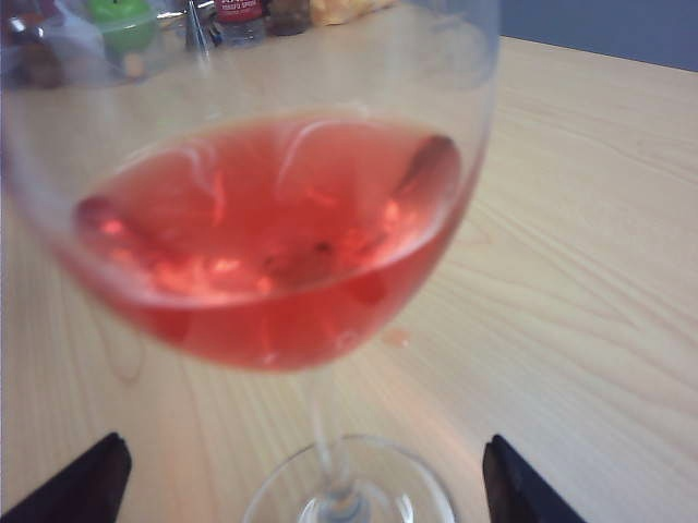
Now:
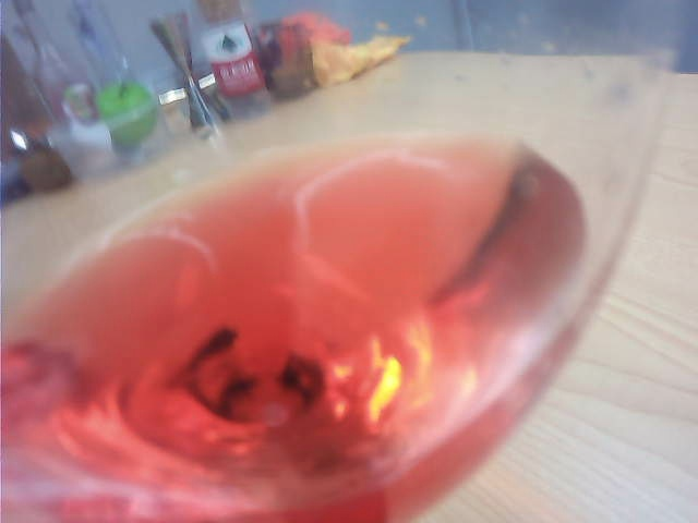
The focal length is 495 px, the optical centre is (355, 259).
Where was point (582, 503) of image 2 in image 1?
[494, 385]
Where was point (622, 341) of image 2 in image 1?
[549, 277]
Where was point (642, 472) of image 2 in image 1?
[544, 368]
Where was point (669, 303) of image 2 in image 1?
[593, 252]
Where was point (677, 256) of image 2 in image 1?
[609, 218]
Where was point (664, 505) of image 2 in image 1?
[556, 391]
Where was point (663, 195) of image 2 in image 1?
[610, 168]
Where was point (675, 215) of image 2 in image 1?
[616, 185]
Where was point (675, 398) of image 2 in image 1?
[581, 320]
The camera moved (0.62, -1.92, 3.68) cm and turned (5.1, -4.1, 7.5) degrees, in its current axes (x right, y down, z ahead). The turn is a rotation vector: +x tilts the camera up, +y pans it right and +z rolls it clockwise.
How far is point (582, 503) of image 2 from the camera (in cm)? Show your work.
In image 1: (494, 385)
Lens distortion: small
Without the rotation = (494, 385) rotated by (-5.1, 4.1, -7.5) degrees = (556, 414)
Shift in y = 414 - 503 = -89 px
Pixels from centre = 414 - 259 = 155 px
Depth = (focal length * move down - pixels from centre * move ahead) / shift = (495 * (-1.92) - 155 * 3.68) / (-89) = (-950.4 - 570.4) / (-89) = -1520.8 / (-89) = 17.1 cm
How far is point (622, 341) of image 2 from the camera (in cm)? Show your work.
In image 1: (549, 277)
Lens distortion: small
Without the rotation = (549, 277) rotated by (-5.1, 4.1, -7.5) degrees = (596, 294)
Shift in y = 294 - 341 = -47 px
Pixels from centre = 294 - 259 = 35 px
Depth = (focal length * move down - pixels from centre * move ahead) / shift = (495 * (-1.92) - 35 * 3.68) / (-47) = (-950.4 - 128.8) / (-47) = -1079.2 / (-47) = 23.0 cm
